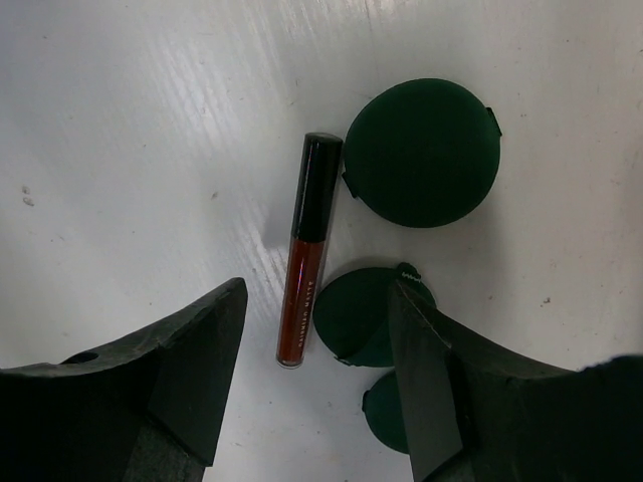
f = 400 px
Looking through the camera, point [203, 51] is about 13.3 cm away.
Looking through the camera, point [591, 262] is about 15.1 cm away.
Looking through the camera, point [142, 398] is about 7.0 cm away.
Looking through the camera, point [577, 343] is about 16.8 cm away.
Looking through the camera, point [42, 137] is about 15.3 cm away.
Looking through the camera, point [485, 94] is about 13.0 cm away.
